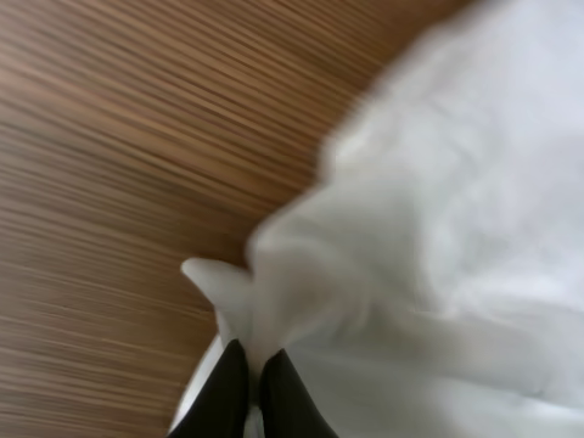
Guess how far the spot at [128, 172] is from the lens. Answer in a sentence. -> Seen from the camera, the spot at [128, 172] lies at a depth of 0.110 m.
Guess how far the spot at [105, 164] is from the lens. Answer in a sentence. -> Seen from the camera, the spot at [105, 164] lies at a depth of 0.107 m.
Guess how far the spot at [451, 224] is from the lens. Answer in a sentence. -> Seen from the camera, the spot at [451, 224] lies at a depth of 0.155 m.
Guess how far the spot at [159, 394] is from the lens. Answer in a sentence. -> Seen from the camera, the spot at [159, 394] lies at a depth of 0.119 m.
